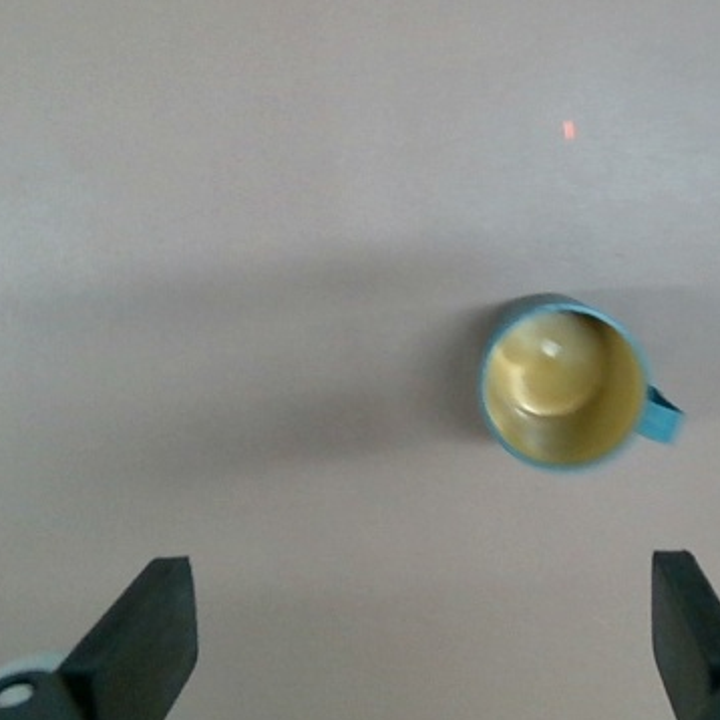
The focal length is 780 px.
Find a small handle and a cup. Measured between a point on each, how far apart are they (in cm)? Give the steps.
Small handle: at (660, 421), depth ≈ 39.6 cm
Cup: at (566, 393), depth ≈ 46.7 cm
Difference in the image plane ≈ 4.0 cm
Depth difference = 46.7 - 39.6 = 7.1 cm
Total distance = √(difference in the image plane² + depth difference²) = √(4.0² + 7.1²) = 8.1 cm
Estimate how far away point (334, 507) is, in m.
0.476
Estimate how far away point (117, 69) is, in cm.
45.8
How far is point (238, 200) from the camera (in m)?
0.463
